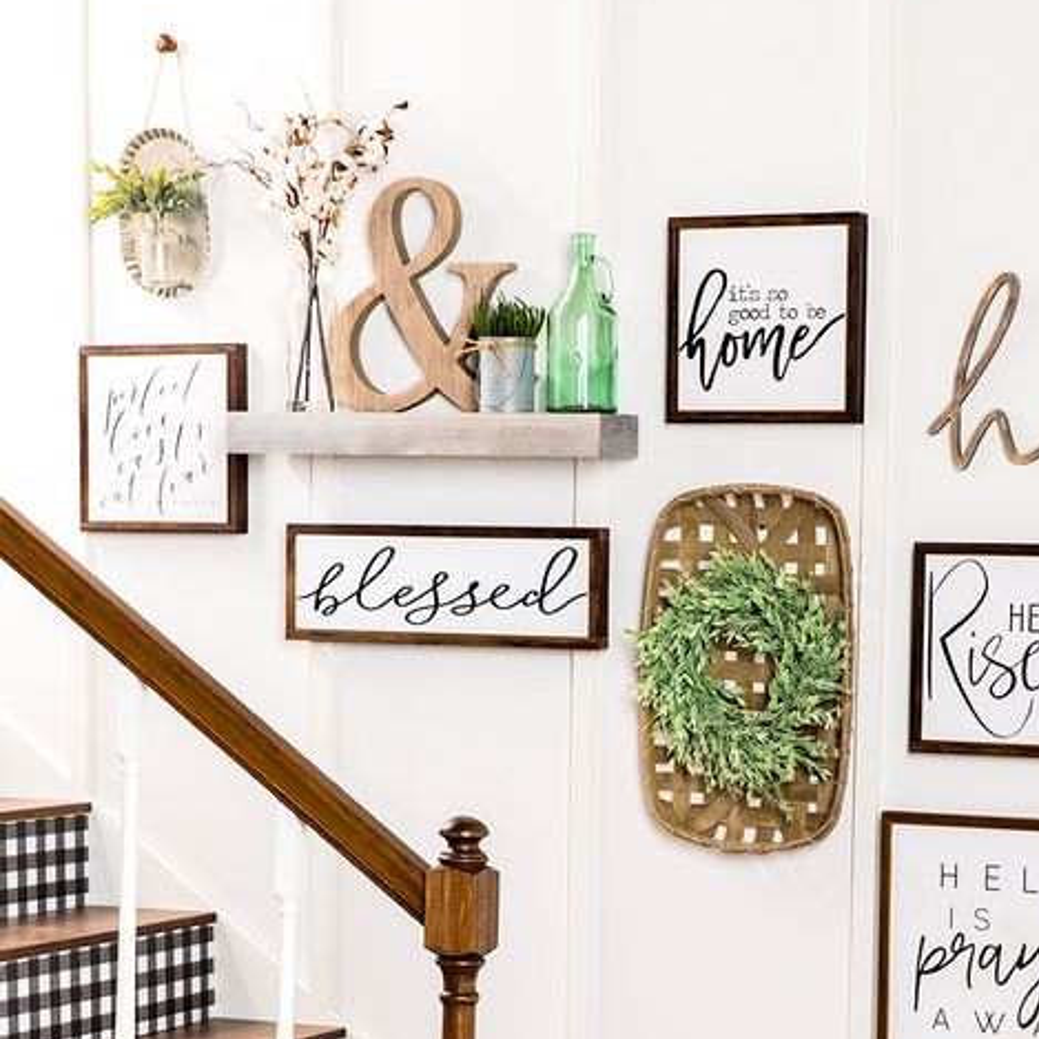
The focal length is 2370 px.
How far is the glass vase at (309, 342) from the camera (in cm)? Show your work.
Edge pixels: (310, 272), (310, 410)
Physical span ~ 23.4 cm
Span in the image = 410 - 272 = 138 px
Depth = focal length * physical span / span in the image = 2370 * 23.4 / 138 = 401.9 cm
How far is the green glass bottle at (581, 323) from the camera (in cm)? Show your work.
Edge pixels: (585, 232), (580, 412)
Physical span ~ 29.1 cm
Span in the image = sqrt((585 - 580)**2 + (412 - 232)**2) = 180 px
Depth = focal length * physical span / span in the image = 2370 * 29.1 / 180 = 383.1 cm
